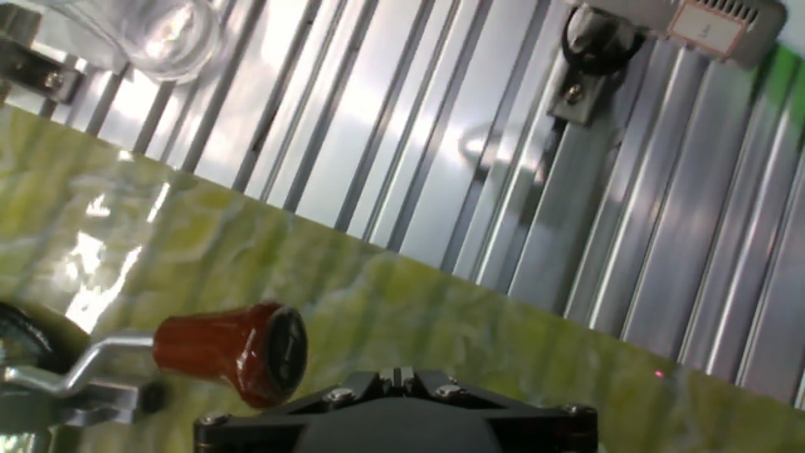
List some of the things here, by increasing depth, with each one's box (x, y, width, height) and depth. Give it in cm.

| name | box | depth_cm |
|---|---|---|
| gray metal device | [0, 302, 165, 151] | 32.2 |
| metal bracket | [0, 378, 165, 56] | 36.3 |
| metal bracket | [548, 68, 58, 58] | 39.7 |
| metal bracket | [0, 36, 83, 67] | 40.7 |
| clear glass cup | [36, 0, 185, 82] | 41.0 |

